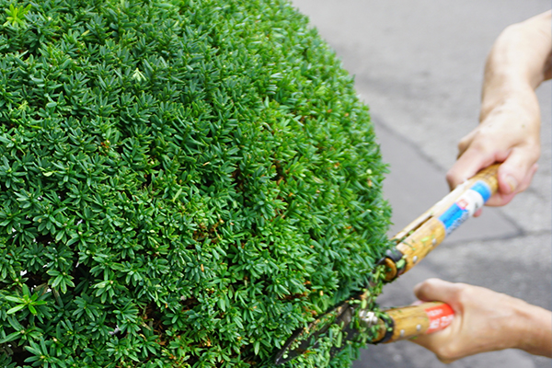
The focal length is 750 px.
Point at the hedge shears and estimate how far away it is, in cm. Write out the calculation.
Position in the image: (393, 269)
Edges: (282, 362), (498, 164)
Size in the image = √((498 − 282)² + (362 − 164)²) = 293 px
Physical size ≈ 36.0 cm
Distance from the camera = focal length × physical size ÷ size in the image = 750 × 36.0 ÷ 293 = 92.2 cm
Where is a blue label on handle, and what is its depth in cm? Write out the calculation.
Position in the image: (465, 206)
Edges: (444, 226), (488, 185)
Size in the image = √((488 − 444)² + (226 − 185)²) = 60 px
Physical size ≈ 7.7 cm
Distance from the camera = focal length × physical size ÷ size in the image = 750 × 7.7 ÷ 60 = 96.2 cm
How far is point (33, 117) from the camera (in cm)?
71.7
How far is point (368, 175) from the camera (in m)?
0.859
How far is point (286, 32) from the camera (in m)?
0.877
